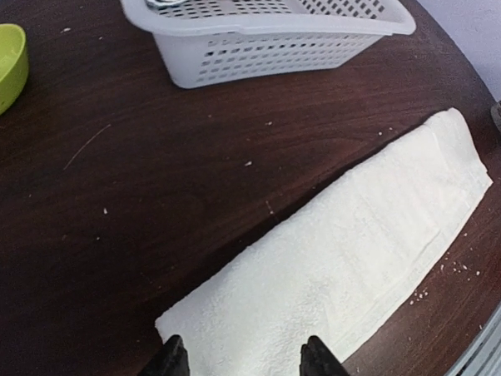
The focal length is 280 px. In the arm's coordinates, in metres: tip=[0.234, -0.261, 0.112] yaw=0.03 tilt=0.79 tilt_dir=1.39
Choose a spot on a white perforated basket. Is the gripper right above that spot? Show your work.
White perforated basket: pixel (213, 40)
Going straight down, the gripper lands at: (217, 329)
Gap right in the picture ≈ -0.019 m
Gap up in the picture ≈ 0.177 m
Picture right, in the arm's axes = (cos(yaw), sin(yaw)) = (cos(0.03), sin(0.03)) = (1.000, 0.030)
Picture up, in the arm's axes = (-sin(yaw), cos(yaw)) = (-0.030, 1.000)
Move = gap right · picture right + gap up · picture up = -0.019 · (1.000, 0.030) + 0.177 · (-0.030, 1.000) = (-0.024, 0.176) m
Target = tip + move = (0.234, -0.261) + (-0.024, 0.176) = (0.210, -0.085) m
Length of the move = √((-0.024)² + 0.176²) = 0.178 m
Lined up (within 0.02 m)? 0.178 ≥ 0.02, so no
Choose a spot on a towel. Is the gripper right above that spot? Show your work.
Towel: pixel (329, 274)
Going straight down, the gripper lands at: (217, 329)
Gap right in the picture ≈ 0.091 m
Gap up in the picture ≈ 0.038 m
Picture right, in the arm's axes = (cos(yaw), sin(yaw)) = (cos(0.03), sin(0.03)) = (1.000, 0.030)
Picture up, in the arm's axes = (-sin(yaw), cos(yaw)) = (-0.030, 1.000)
Move = gap right · picture right + gap up · picture up = 0.091 · (1.000, 0.030) + 0.038 · (-0.030, 1.000) = (0.090, 0.041) m
Target = tip + move = (0.234, -0.261) + (0.090, 0.041) = (0.324, -0.220) m
Length of the move = √(0.090² + 0.041²) = 0.099 m
Lined up (within 0.02 m)? 0.099 ≥ 0.02, so no
